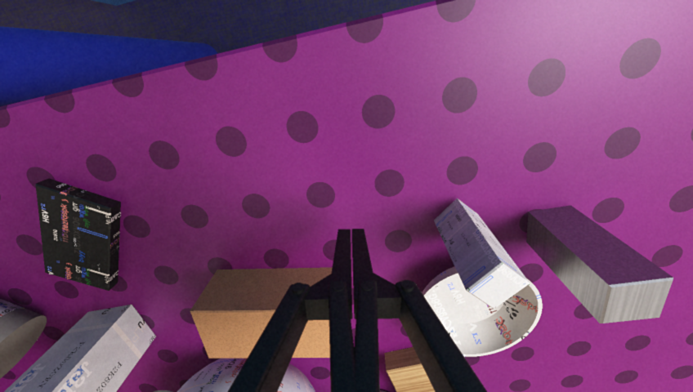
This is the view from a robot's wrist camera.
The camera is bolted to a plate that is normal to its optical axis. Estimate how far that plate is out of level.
26 deg

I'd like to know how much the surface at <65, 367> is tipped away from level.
90 deg

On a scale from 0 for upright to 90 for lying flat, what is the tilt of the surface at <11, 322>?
12 deg

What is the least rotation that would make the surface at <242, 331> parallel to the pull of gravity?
90 deg

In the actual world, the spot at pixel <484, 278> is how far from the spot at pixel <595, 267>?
0.055 m

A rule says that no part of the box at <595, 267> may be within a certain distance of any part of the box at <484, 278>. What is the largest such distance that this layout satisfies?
0.031 m

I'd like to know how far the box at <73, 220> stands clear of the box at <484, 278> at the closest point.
0.207 m

